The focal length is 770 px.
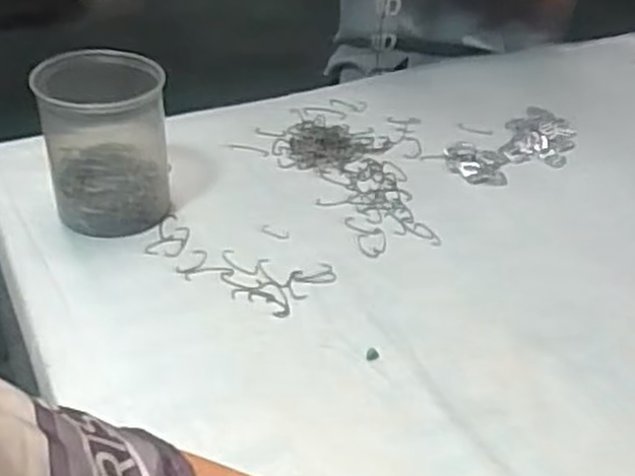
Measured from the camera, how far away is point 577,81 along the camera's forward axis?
40.42 inches

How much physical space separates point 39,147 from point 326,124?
303mm

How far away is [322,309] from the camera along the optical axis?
65.4 centimetres

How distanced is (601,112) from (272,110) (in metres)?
0.422

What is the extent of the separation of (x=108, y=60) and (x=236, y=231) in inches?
7.44

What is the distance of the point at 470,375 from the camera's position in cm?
59.0

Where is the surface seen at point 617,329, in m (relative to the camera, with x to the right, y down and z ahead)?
(0.260, 0.080, 0.643)

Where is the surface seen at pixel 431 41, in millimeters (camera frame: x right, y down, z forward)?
(180, -311, 1196)

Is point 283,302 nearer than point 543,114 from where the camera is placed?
Yes

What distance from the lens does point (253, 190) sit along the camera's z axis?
0.800 metres

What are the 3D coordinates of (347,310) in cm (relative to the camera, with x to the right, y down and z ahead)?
(2.7, 6.0, 65.1)

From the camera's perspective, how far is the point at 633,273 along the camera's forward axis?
27.69 inches

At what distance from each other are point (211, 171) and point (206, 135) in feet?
0.202

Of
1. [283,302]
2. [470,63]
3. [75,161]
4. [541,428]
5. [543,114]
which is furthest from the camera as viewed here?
[470,63]

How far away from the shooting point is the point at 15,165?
81.5 cm

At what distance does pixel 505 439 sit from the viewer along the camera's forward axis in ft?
1.788

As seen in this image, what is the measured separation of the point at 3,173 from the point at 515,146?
0.544m

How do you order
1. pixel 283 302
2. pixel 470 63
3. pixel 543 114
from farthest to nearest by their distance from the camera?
pixel 470 63, pixel 543 114, pixel 283 302

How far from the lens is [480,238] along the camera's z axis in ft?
2.437

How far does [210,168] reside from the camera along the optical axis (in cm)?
83.5

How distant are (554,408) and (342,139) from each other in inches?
16.35

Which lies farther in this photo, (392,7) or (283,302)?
(392,7)

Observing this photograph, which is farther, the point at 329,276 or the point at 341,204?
the point at 341,204
